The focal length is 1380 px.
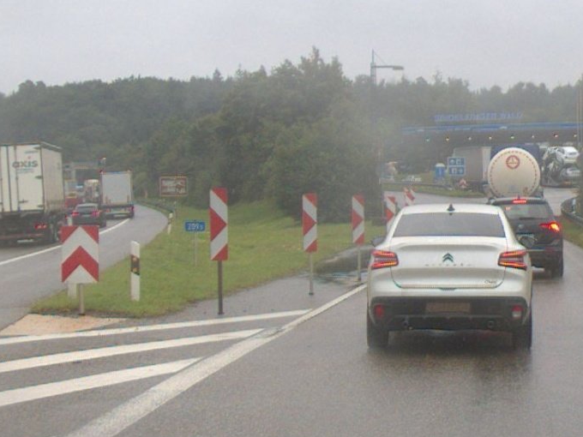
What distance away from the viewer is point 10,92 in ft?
63.2

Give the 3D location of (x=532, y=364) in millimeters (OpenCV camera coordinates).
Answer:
(2373, 1379, 13504)

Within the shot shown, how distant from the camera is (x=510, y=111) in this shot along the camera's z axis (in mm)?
53729

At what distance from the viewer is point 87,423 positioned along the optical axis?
9.28 m

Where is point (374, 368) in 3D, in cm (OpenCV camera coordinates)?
(82, 141, 1367)

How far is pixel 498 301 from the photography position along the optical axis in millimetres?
13642

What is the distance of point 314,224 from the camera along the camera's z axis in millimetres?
25187

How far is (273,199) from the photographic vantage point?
2044cm

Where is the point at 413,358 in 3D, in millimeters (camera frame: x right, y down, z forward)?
(1205, 1327, 13710)

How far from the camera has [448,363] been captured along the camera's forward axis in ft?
44.3

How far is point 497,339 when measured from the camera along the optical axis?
13.6 m

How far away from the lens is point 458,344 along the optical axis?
1362 cm
